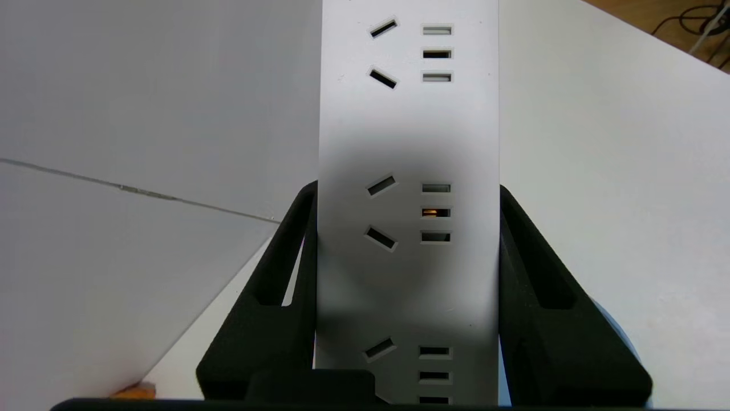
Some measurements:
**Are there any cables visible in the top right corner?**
Yes, dark cables.

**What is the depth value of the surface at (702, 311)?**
It's about 29.1 cm away.

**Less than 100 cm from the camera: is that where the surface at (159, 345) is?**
yes

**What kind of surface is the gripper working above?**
It is working above a smooth white tabletop.

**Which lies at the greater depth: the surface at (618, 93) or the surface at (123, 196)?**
That's the surface at (618, 93).

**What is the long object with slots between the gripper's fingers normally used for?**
Plugging in electrical devices.

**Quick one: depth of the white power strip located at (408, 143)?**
The white power strip located at (408, 143) sits about 10.9 cm away.

